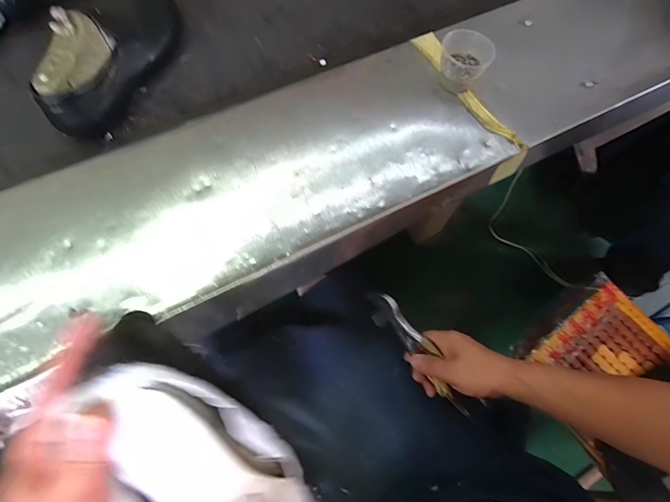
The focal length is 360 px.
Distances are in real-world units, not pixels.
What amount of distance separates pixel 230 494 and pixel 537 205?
1.135 meters

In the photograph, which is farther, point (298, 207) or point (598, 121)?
point (598, 121)

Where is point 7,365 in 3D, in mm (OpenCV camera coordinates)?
(-318, 112, 350)

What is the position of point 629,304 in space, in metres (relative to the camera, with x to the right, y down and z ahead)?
(0.493, 0.089, 0.603)

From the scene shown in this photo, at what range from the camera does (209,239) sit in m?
0.402

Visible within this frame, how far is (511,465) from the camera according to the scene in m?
0.428

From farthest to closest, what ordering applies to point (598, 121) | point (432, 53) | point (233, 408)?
point (598, 121), point (432, 53), point (233, 408)

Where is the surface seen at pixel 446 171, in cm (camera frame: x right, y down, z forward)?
(13.3, -9.4, 43.1)

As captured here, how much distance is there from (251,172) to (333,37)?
28.7 centimetres

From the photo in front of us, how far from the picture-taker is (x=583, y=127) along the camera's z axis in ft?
2.220

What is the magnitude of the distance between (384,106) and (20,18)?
0.551 metres

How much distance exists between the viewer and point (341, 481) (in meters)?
0.471

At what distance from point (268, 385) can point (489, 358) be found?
30.5cm

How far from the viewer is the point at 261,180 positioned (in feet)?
1.394

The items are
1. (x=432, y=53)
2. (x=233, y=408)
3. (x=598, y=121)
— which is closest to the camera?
(x=233, y=408)

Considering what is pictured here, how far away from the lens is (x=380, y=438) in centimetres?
47.6

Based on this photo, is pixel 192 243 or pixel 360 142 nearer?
pixel 192 243

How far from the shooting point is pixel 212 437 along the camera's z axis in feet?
0.825

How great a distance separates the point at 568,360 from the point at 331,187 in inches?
18.88

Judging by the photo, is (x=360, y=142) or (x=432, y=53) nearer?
(x=360, y=142)

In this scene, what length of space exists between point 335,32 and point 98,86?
0.343 meters

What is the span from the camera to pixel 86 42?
17.01 inches

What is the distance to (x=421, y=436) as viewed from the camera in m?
0.458
